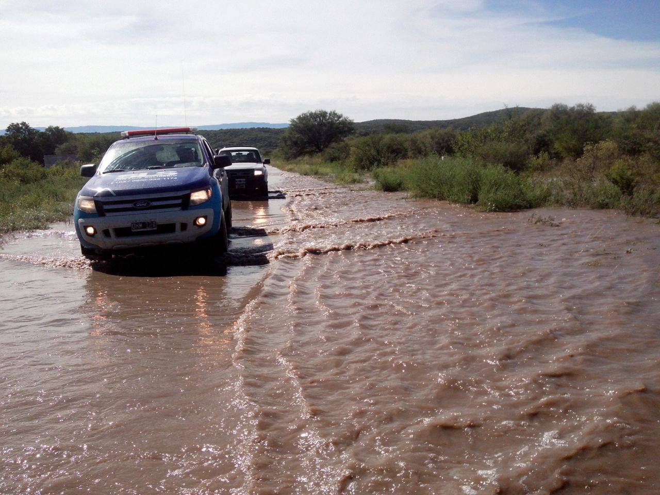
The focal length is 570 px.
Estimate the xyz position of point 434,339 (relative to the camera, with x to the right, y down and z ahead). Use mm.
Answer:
(774, 679, 4207)

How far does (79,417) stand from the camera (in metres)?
3.16

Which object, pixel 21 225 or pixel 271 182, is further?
pixel 271 182

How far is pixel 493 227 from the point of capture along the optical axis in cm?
947

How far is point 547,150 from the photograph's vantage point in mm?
32719

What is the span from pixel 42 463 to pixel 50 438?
259 millimetres

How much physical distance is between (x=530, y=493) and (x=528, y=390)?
3.33 ft

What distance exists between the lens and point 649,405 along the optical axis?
121 inches

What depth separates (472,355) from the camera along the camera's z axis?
3.87m

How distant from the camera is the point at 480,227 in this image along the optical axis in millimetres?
9578

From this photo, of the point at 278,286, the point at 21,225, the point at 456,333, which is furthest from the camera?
the point at 21,225

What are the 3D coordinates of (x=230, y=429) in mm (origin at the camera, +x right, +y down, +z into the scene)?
(-515, 942, 2945)

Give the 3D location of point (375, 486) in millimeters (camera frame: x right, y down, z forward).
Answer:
(195, 1022, 2438)

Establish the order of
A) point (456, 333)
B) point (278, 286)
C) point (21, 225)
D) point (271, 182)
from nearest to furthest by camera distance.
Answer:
point (456, 333) < point (278, 286) < point (21, 225) < point (271, 182)

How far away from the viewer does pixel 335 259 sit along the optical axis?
735 cm

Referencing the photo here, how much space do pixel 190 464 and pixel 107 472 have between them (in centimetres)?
37

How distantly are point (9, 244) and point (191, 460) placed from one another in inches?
318

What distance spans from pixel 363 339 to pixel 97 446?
202 centimetres

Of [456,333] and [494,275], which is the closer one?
[456,333]

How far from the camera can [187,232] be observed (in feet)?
22.0

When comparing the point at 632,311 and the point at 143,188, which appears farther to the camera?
the point at 143,188

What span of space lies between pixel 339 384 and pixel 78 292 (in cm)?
373

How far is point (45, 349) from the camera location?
14.0ft
